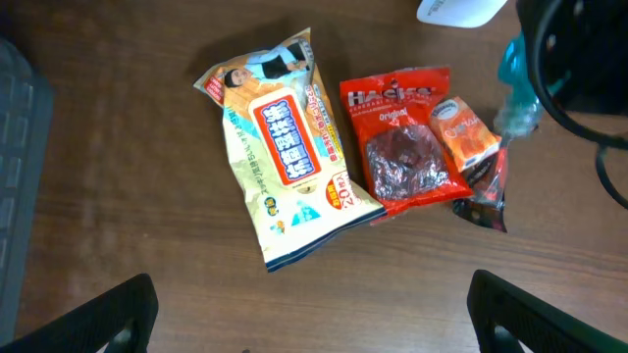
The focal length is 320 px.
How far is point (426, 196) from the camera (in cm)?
33.1
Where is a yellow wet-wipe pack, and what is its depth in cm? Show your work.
Pixel: (306, 202)
Edge pixels: (249, 54), (326, 240)
Size in the image = √((326 − 249)² + (240 − 54)²) = 201 px
Actual size ≈ 20.2 cm
Depth = focal length × actual size ÷ size in the image = 320 × 20.2 ÷ 201 = 32.2 cm
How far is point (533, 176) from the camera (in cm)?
38.4
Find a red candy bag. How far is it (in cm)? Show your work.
Pixel: (391, 99)
Edge pixels: (393, 73), (418, 205)
Size in the image = √((418 − 393)² + (205 − 73)²) = 134 px
Actual size ≈ 14.1 cm
Depth = focal length × actual size ÷ size in the image = 320 × 14.1 ÷ 134 = 33.7 cm
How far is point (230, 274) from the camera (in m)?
0.341
